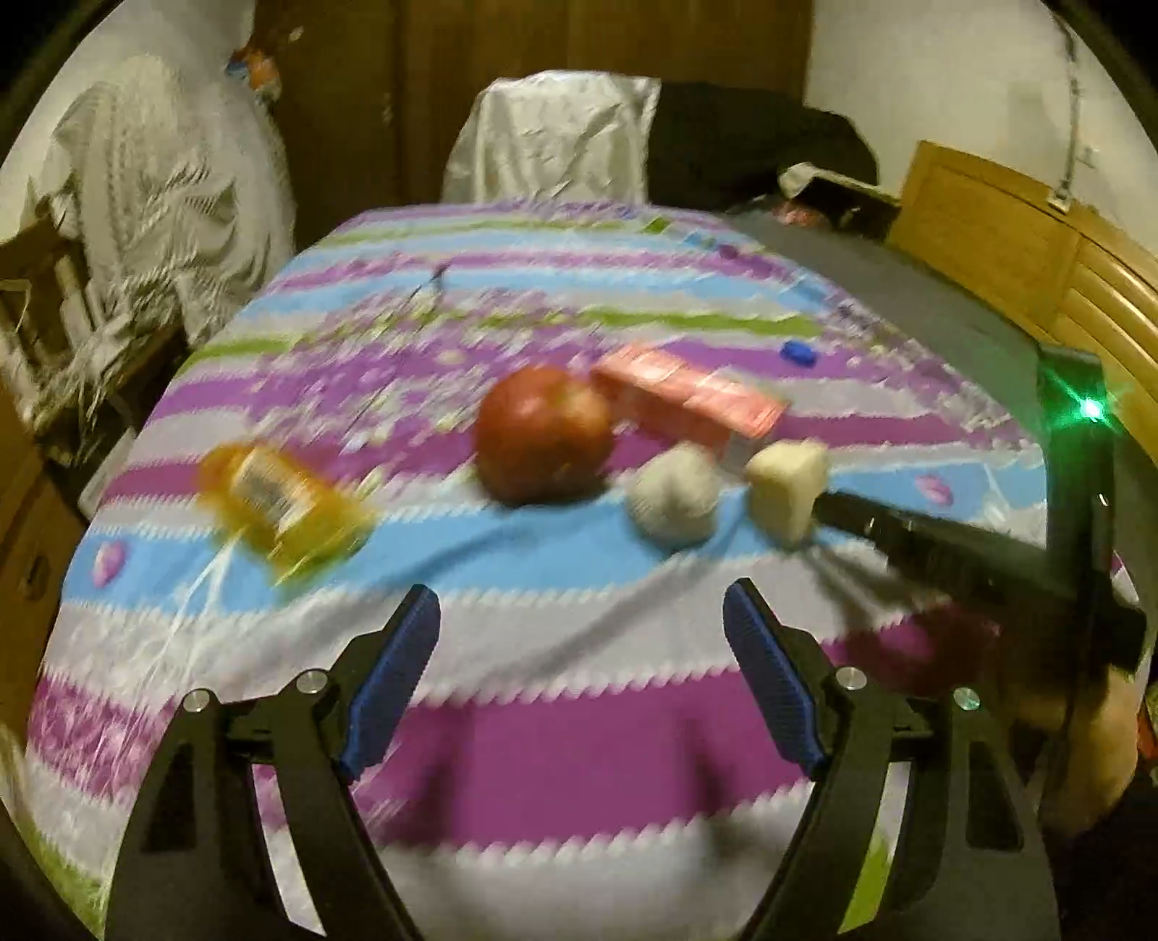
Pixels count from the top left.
Which is closer to the camera if you compare the red apple and the striped bedspread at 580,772?
[1] the red apple
[2] the striped bedspread
Answer: 2
Please work out how wide the red apple is.
[1] 3 inches
[2] 6 inches
Answer: 1
How far is the red apple at 544,439 away from the striped bedspread at 580,772?
[1] 6 inches
[2] 11 inches
Answer: 1
